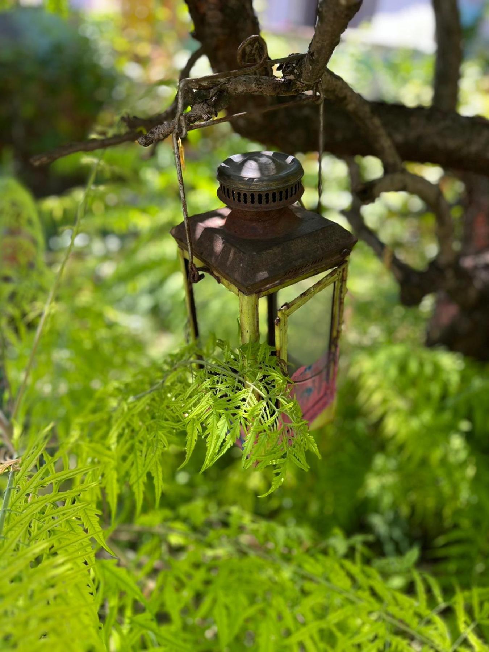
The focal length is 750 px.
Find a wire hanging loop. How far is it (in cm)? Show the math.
Pixel: (183, 200)
Edges: (174, 131), (195, 282)
Span in the image = √((195 - 174)² + (282 - 131)²) = 152 px
Actual span ≈ 10.2 cm
Distance = focal length · actual span / span in the image = 750 · 10.2 / 152 = 50.3 cm
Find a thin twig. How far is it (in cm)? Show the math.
Pixel: (53, 293)
Edges: (10, 420), (100, 156)
Span in the image = √((100 - 10)² + (420 - 156)²) = 279 px
Actual span ≈ 23.7 cm
Distance = focal length · actual span / span in the image = 750 · 23.7 / 279 = 63.7 cm
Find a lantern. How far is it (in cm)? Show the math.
Pixel: (275, 270)
Edges: (230, 157), (332, 415)
Span in the image = √((332 - 230)² + (415 - 157)²) = 277 px
Actual span ≈ 18.6 cm
Distance = focal length · actual span / span in the image = 750 · 18.6 / 277 = 50.4 cm
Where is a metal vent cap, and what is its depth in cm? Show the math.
Pixel: (260, 180)
Edges: (219, 182), (301, 178)
Span in the image = √((301 - 219)² + (182 - 178)²) = 82 px
Actual span ≈ 5.4 cm
Distance = focal length · actual span / span in the image = 750 · 5.4 / 82 = 49.4 cm
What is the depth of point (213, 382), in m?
0.49
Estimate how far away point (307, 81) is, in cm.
49.2
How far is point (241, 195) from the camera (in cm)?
49.1
